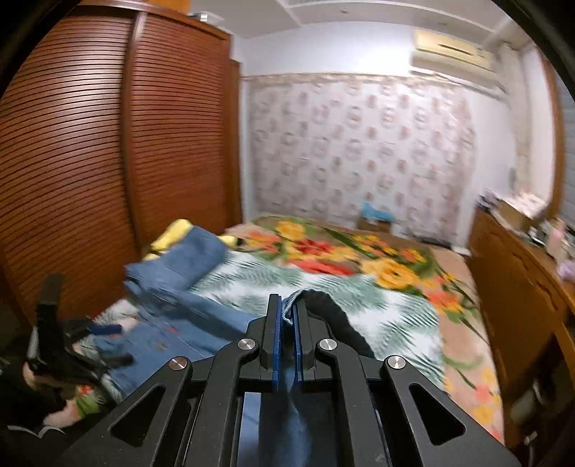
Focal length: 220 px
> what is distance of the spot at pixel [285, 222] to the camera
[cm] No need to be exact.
153 cm.
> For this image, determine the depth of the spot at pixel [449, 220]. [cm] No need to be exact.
169 cm.
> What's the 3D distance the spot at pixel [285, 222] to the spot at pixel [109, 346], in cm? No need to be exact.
136 cm.
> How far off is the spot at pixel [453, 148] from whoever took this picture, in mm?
1429 mm.
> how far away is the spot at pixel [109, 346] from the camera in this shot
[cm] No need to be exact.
23 cm.
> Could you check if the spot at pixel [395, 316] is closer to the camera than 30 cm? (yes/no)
No.
